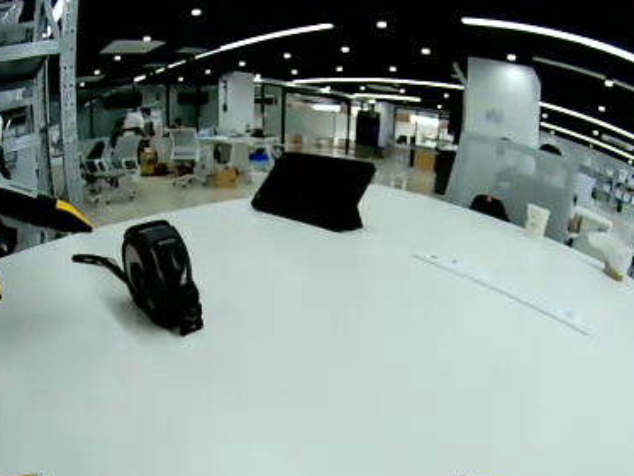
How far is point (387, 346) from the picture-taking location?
0.300 metres

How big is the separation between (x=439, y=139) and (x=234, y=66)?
343.9 cm

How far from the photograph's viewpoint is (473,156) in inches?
46.99

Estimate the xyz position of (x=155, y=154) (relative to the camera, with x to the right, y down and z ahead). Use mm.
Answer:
(-2299, -1302, 4815)

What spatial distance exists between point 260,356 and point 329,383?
6.0 centimetres

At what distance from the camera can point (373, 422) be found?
212 millimetres

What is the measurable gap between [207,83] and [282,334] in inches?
233.48

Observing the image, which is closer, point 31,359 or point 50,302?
point 31,359

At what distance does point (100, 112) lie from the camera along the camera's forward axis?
4747mm

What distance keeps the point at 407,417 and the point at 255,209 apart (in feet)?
1.789

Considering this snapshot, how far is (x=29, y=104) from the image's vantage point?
5.088 feet

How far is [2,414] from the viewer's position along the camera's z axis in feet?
0.512

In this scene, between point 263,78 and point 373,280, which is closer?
point 373,280

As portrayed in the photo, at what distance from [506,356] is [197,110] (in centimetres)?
578.6

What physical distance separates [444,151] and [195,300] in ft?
18.187

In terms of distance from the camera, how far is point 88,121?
465.1 cm

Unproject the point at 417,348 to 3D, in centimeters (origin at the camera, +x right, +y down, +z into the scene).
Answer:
(9.2, 9.4, 30.2)

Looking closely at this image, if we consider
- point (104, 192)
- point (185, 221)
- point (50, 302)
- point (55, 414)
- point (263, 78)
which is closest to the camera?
point (55, 414)

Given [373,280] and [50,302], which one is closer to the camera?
[50,302]

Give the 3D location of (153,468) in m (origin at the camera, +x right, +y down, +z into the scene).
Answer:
(-0.088, 0.126, 0.153)

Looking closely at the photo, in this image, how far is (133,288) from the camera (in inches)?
12.38

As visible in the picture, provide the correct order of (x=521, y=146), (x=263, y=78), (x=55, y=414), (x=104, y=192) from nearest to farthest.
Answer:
(x=55, y=414) < (x=521, y=146) < (x=104, y=192) < (x=263, y=78)

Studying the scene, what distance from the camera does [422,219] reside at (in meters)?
0.751
